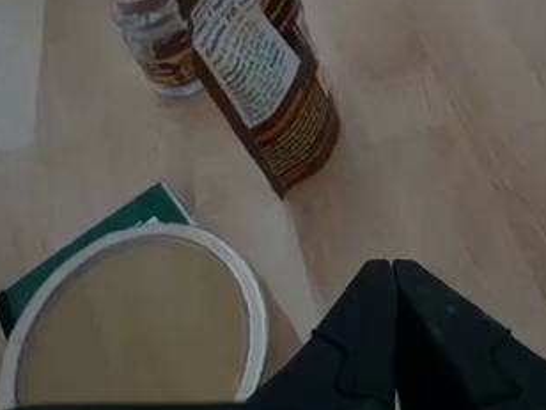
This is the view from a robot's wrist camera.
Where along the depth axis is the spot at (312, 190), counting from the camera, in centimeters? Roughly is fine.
26
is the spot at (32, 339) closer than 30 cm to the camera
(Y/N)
Y
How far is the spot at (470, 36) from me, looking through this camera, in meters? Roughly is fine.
0.29
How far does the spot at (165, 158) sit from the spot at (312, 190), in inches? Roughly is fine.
3
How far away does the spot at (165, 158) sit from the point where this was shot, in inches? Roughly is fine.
12
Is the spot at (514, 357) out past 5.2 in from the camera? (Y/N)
N
